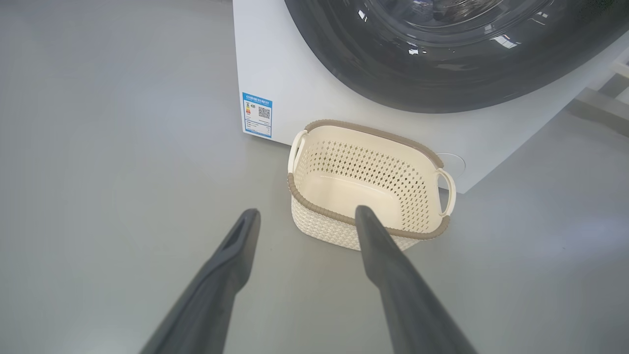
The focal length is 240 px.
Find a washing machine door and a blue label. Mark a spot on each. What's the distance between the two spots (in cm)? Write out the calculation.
Washing machine door: at (393, 83), depth ~ 36.6 cm
Blue label: at (256, 114), depth ~ 51.6 cm
Difference across the image ~ 24.4 cm
Depth difference = 51.6 - 36.6 = 15.0 cm
Distance = sqrt(difference across the image**2 + depth difference**2) = sqrt(24.4**2 + 15.0**2) = 28.6 cm
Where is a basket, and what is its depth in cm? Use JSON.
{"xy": [373, 167], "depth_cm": 54.3}
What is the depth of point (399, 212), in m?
0.54
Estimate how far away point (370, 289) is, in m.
0.42
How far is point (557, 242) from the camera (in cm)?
57.4
